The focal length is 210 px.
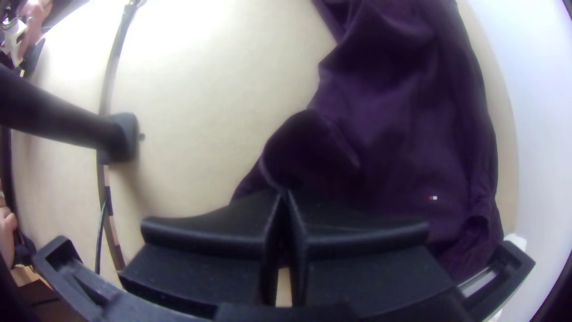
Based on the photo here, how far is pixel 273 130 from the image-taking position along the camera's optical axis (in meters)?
0.167

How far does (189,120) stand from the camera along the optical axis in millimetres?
158

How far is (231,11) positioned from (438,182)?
27.3 cm

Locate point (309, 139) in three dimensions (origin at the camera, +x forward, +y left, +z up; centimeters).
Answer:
(13.0, -1.5, -0.2)

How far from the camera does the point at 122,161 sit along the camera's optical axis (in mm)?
141

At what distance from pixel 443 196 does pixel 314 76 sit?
0.176 m

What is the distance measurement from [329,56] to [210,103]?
10.7cm

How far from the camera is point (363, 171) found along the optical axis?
0.422 ft

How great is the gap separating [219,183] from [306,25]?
174 millimetres

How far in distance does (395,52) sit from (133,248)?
1.020ft

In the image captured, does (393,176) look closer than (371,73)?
Yes

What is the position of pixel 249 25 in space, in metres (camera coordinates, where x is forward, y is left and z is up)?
(0.181, 0.037, 0.111)

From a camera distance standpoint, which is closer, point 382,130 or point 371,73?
point 382,130

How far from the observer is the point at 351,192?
0.127 m

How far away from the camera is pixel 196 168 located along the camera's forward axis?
0.152 m

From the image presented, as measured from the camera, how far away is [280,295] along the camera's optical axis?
14.1cm

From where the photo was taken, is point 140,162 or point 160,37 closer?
point 140,162

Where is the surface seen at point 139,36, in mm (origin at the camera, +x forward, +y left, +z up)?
(162, 162, 111)

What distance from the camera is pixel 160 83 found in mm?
159

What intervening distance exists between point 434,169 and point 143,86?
0.286m

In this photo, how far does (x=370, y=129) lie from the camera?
5.28 inches
